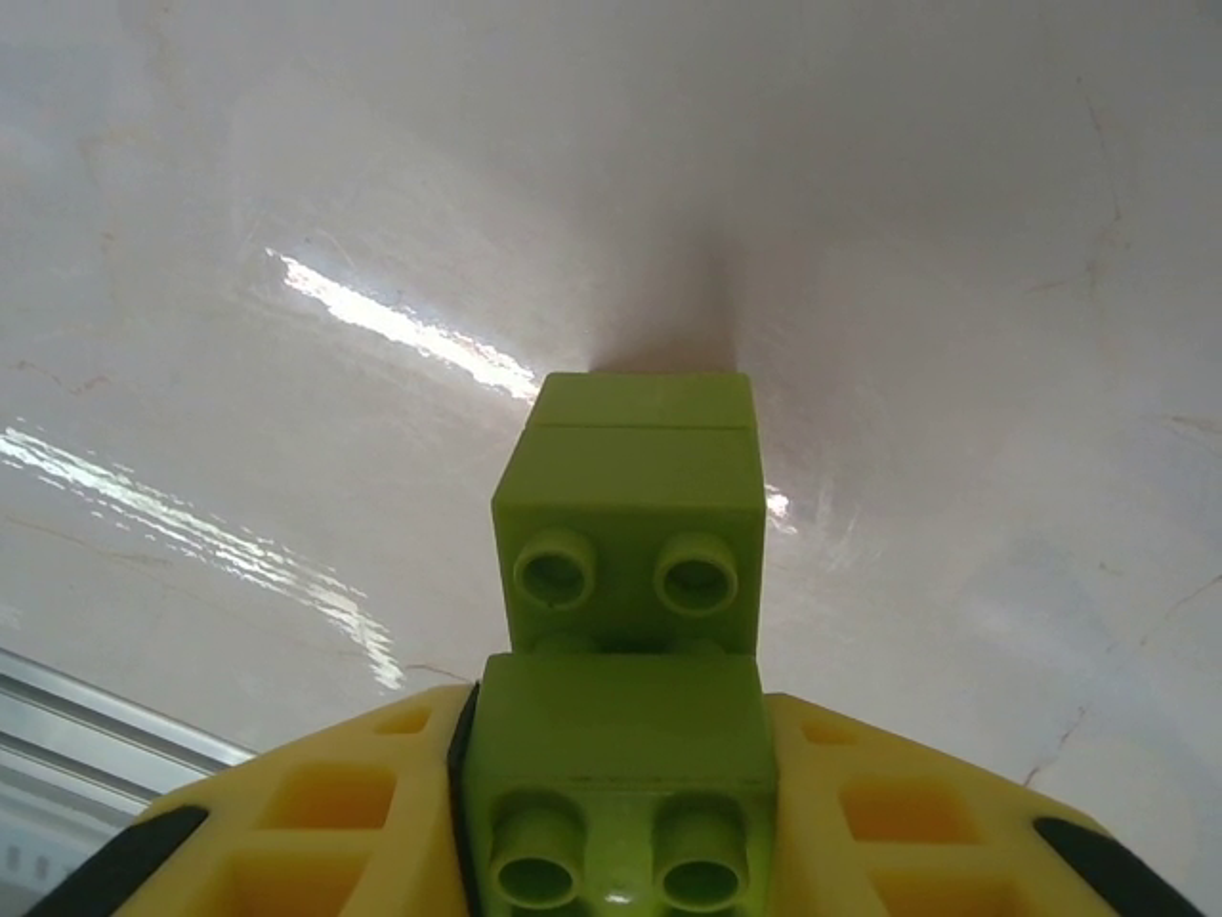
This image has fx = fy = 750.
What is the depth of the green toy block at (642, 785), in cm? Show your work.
Physical size ≈ 3.1 cm
Endpoints: (463, 785), (776, 785)
Size in pixels = 776 − 463 = 313 px
Depth = focal length × physical size ÷ size in pixels = 750 × 3.1 ÷ 313 = 7.4 cm
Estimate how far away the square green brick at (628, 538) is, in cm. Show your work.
Physical size ≈ 3.0 cm
Endpoints: (497, 538), (762, 540)
Size in pixels = √((762 − 497)² + (540 − 538)²) = 265 px
Depth = focal length × physical size ÷ size in pixels = 750 × 3.0 ÷ 265 = 8.5 cm
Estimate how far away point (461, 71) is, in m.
0.135
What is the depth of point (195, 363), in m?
0.170
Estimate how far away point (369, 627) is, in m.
0.204
